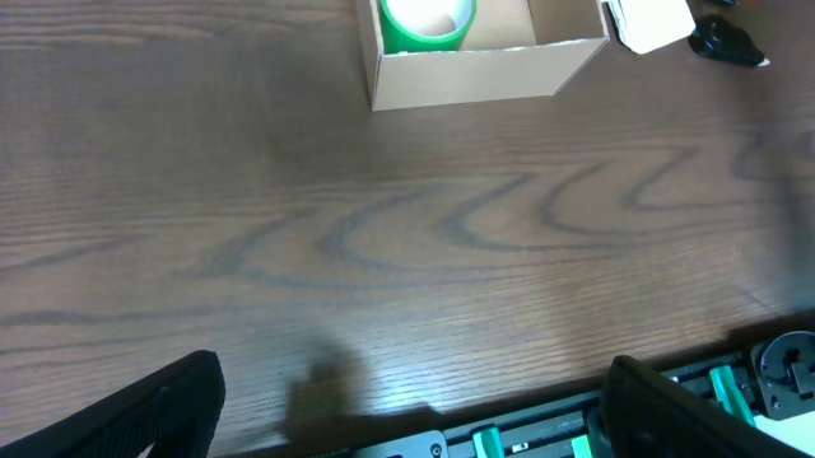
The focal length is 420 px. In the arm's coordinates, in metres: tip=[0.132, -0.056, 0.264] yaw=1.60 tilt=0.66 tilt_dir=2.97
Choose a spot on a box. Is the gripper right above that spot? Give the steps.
Box: pixel (539, 24)
Going straight down, the gripper lands at: (361, 324)
Error right in the image ≈ 0.174 m
Error up in the image ≈ 0.306 m
Image right, in the arm's axes = (cos(yaw), sin(yaw)) = (cos(1.60), sin(1.60)) = (-0.029, 1.000)
Image up, in the arm's axes = (-sin(yaw), cos(yaw)) = (-1.000, -0.029)
Move = error right * image right + error up * image up = 0.174 * (-0.029, 1.000) + 0.306 * (-1.000, -0.029) = (-0.311, 0.165) m
Target = tip + move = (0.132, -0.056) + (-0.311, 0.165) = (-0.179, 0.109) m
Length of the move = sqrt((-0.311)^2 + 0.165^2) = 0.352 m
Lined up (within 0.02 m)? 0.352 >= 0.02, so no
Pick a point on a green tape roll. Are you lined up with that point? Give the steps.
Green tape roll: pixel (431, 23)
Going straight down, the gripper lands at: (361, 324)
Error right in the image ≈ 0.062 m
Error up in the image ≈ 0.301 m
Image right, in the arm's axes = (cos(yaw), sin(yaw)) = (cos(1.60), sin(1.60)) = (-0.029, 1.000)
Image up, in the arm's axes = (-sin(yaw), cos(yaw)) = (-1.000, -0.029)
Move = error right * image right + error up * image up = 0.062 * (-0.029, 1.000) + 0.301 * (-1.000, -0.029) = (-0.303, 0.053) m
Target = tip + move = (0.132, -0.056) + (-0.303, 0.053) = (-0.171, -0.003) m
Length of the move = sqrt((-0.303)^2 + 0.053^2) = 0.308 m
Lined up (within 0.02 m)? 0.308 >= 0.02, so no
